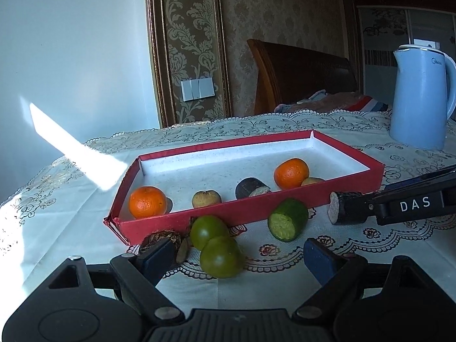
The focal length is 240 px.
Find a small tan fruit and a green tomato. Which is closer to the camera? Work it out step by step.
Small tan fruit: pixel (202, 198), depth ≈ 24.7 cm
Green tomato: pixel (208, 227), depth ≈ 20.0 cm
Depths: 20.0 < 24.7
Closer to the camera: green tomato
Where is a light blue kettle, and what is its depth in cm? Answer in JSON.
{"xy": [422, 103], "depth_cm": 38.7}
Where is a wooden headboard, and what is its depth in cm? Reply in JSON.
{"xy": [290, 74], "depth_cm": 140.8}
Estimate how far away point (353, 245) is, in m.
0.200
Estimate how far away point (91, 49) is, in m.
0.675
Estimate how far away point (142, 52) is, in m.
0.799
